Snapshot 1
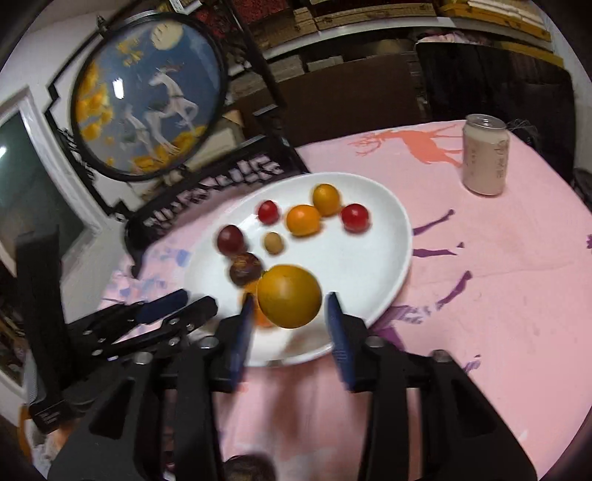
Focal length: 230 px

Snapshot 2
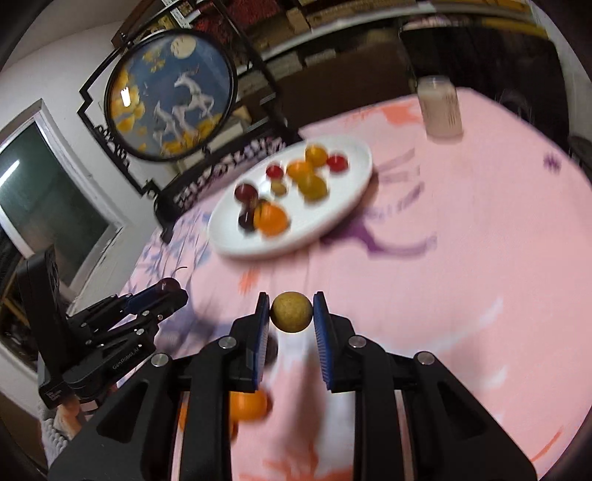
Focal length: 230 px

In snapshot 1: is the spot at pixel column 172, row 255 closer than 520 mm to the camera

Yes

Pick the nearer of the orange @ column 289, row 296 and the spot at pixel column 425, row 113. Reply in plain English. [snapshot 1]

The orange @ column 289, row 296 is closer.

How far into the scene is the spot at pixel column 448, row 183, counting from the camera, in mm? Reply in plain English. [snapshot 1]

242 mm.

